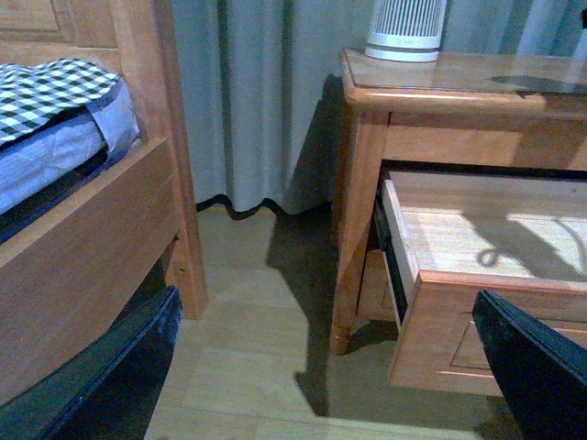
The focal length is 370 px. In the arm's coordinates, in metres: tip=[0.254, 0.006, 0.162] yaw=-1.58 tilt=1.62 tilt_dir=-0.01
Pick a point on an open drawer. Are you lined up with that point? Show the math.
Open drawer: at (477, 266)
Spot straight below the gripper: below the image
Error right in the image: about 0.178 m
Error up in the image: about 0.221 m
Image right, in the arm's axes = (cos(yaw), sin(yaw)) = (cos(-1.58), sin(-1.58)) = (-0.009, -1.000)
Image up, in the arm's axes = (-sin(yaw), cos(yaw)) = (1.000, -0.009)
Move = error right * image right + error up * image up = 0.178 * (-0.009, -1.000) + 0.221 * (1.000, -0.009) = (0.219, -0.180) m
New position = tip + move = (0.254, 0.006) + (0.219, -0.180) = (0.473, -0.174) m
Distance to move = sqrt(0.219^2 + (-0.180)^2) = 0.283 m
Lined up (within 0.02 m)? 0.283 >= 0.02, so no
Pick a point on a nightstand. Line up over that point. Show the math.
Nightstand: at (367, 183)
Spot straight below the gripper: below the image
Error right in the image: about 0.091 m
Error up in the image: about 0.364 m
Image right, in the arm's axes = (cos(yaw), sin(yaw)) = (cos(-1.58), sin(-1.58)) = (-0.009, -1.000)
Image up, in the arm's axes = (-sin(yaw), cos(yaw)) = (1.000, -0.009)
Move = error right * image right + error up * image up = 0.091 * (-0.009, -1.000) + 0.364 * (1.000, -0.009) = (0.363, -0.094) m
New position = tip + move = (0.254, 0.006) + (0.363, -0.094) = (0.617, -0.088) m
Distance to move = sqrt(0.363^2 + (-0.094)^2) = 0.375 m
Already lined up (within 0.02 m)? 0.375 >= 0.02, so no
